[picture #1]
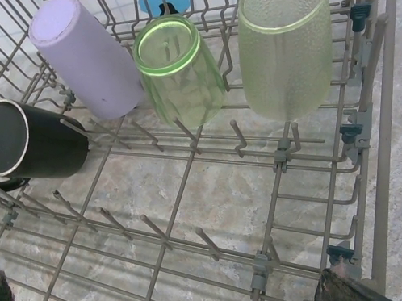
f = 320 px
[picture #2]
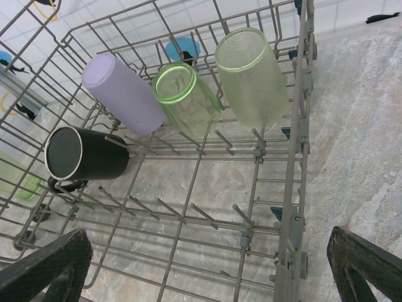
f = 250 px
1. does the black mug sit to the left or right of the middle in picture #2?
Left.
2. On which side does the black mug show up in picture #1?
Left.
